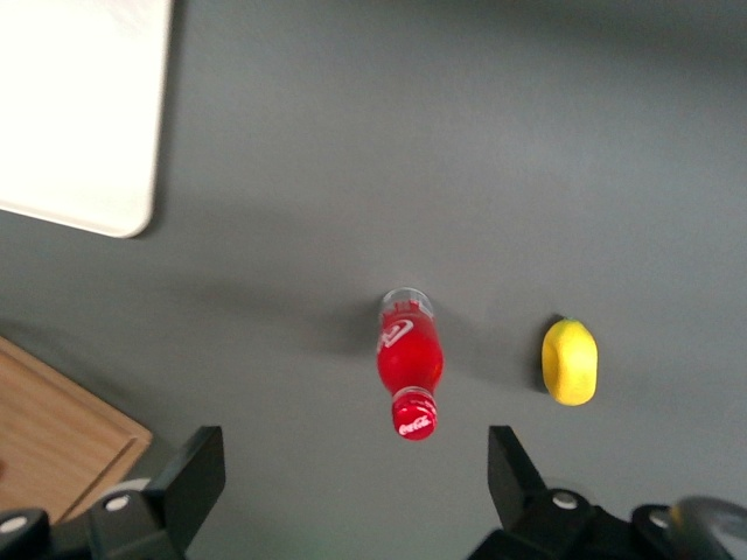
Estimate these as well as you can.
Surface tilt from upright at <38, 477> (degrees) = 1
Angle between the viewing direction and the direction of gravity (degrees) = 18
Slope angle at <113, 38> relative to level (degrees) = 2
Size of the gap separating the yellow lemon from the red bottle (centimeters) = 12
